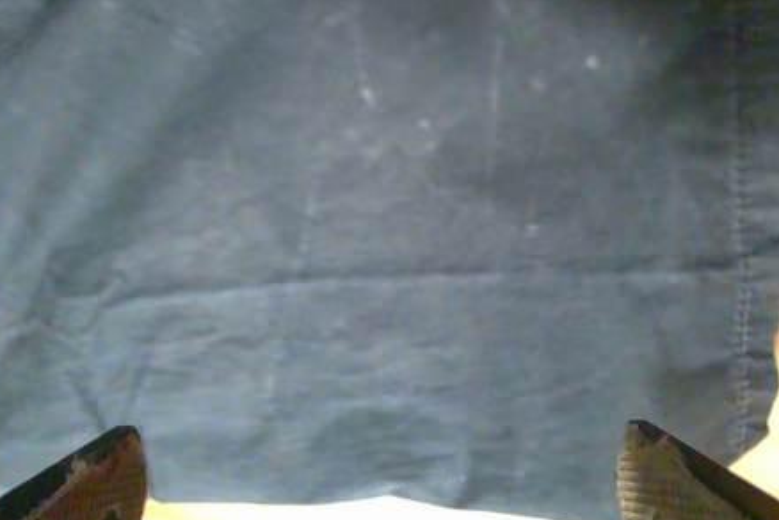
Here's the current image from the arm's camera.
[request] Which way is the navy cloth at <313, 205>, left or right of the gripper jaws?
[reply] Left, I think.
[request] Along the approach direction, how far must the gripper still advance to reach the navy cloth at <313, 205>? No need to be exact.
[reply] 12 centimetres.
